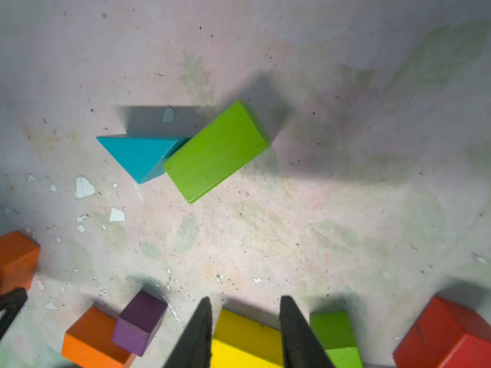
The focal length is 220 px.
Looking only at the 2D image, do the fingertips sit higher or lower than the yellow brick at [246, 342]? Higher.
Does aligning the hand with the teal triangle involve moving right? Nope.
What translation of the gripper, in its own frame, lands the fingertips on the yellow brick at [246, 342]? Right: 0.4 cm, then down: 9.2 cm, then forward: 3.4 cm.
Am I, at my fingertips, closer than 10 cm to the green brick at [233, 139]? Yep.
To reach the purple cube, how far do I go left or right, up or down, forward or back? Left: 8.2 cm, then down: 8.9 cm, then forward: 4.5 cm.
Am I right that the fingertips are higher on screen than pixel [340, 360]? Yep.
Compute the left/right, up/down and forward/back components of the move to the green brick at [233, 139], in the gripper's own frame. Left: 0.5 cm, then up: 5.1 cm, then forward: 5.6 cm.
